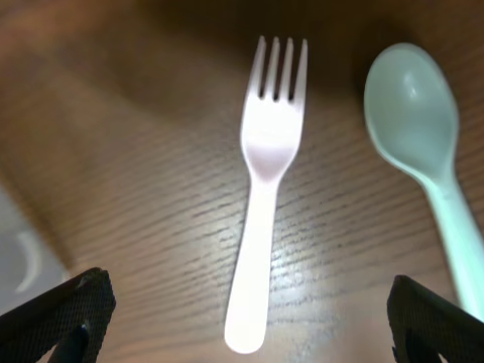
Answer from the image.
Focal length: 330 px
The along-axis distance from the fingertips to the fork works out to 0.065 meters.
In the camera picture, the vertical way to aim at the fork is up.
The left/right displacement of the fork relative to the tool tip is 0.011 meters right.
